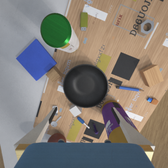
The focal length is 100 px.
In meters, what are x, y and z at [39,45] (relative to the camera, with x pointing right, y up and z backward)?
(-0.132, 0.113, -0.284)

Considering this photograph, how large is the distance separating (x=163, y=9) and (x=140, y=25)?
7.4cm

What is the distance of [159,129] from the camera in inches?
41.35

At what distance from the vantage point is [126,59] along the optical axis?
0.290 meters

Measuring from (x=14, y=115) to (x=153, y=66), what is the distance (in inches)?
19.46

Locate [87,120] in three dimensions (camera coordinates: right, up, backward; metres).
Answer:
(0.012, -0.133, -0.349)

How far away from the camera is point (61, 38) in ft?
0.526

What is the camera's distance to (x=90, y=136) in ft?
1.199

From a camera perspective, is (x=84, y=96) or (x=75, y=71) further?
(x=84, y=96)

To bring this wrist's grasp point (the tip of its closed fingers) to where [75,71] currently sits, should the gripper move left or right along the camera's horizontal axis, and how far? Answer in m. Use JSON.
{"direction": "left", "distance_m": 0.027}

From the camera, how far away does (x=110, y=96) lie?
0.322 metres

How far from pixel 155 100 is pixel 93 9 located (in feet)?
1.078

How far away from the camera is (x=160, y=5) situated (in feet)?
0.829

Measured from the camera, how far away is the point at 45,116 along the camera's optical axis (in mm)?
354

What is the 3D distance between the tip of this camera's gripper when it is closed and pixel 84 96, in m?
0.177

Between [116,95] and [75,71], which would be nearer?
[75,71]

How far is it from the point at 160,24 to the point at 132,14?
81 mm

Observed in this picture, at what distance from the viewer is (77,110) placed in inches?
12.14

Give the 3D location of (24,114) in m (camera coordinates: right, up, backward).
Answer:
(-0.220, -0.113, -0.359)

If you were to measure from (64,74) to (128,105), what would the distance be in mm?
238

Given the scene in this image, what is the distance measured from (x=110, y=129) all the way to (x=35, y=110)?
0.896 ft

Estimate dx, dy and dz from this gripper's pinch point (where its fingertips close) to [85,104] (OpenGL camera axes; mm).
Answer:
(4, -28, -165)

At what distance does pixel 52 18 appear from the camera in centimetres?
15.4

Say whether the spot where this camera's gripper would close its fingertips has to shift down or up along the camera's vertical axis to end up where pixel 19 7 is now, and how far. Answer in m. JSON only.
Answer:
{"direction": "up", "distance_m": 0.252}
